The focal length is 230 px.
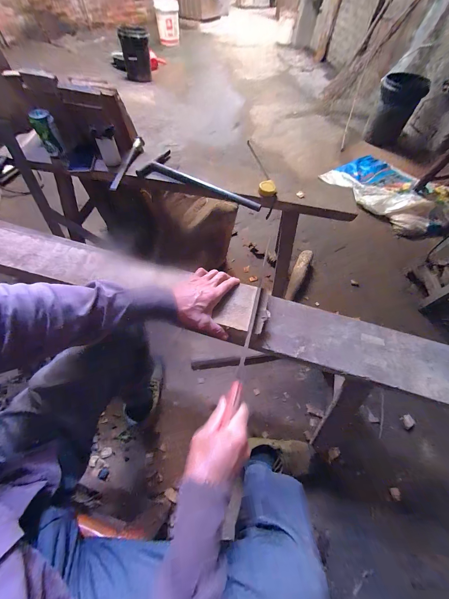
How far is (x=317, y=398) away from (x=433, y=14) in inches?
102.95

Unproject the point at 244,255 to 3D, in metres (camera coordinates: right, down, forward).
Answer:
(0.114, -0.246, 1.271)

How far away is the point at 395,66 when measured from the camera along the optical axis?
69.22 inches

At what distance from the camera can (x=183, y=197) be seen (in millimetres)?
958

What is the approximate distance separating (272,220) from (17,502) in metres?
1.365

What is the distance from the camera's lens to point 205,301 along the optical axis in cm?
43.0

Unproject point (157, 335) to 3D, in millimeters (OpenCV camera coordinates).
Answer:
(-272, 148, 926)

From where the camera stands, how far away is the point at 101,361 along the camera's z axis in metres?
0.502

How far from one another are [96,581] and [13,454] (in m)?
0.216

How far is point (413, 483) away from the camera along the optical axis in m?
0.737

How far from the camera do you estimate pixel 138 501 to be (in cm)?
67.0

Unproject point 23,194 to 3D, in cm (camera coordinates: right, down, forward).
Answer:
(-116.1, -60.4, 131.7)

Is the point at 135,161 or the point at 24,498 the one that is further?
the point at 135,161

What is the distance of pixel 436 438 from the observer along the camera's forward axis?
2.556 feet

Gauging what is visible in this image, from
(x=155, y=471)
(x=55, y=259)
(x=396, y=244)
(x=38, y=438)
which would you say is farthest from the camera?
(x=396, y=244)

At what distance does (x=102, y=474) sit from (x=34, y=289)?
68.1cm

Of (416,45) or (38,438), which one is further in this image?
(416,45)

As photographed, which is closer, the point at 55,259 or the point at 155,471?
the point at 55,259

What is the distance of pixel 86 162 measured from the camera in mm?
767

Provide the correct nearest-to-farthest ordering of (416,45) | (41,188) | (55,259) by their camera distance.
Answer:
(55,259) → (41,188) → (416,45)

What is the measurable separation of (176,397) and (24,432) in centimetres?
50.9

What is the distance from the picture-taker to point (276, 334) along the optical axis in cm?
48.1

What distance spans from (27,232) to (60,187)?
39.8cm
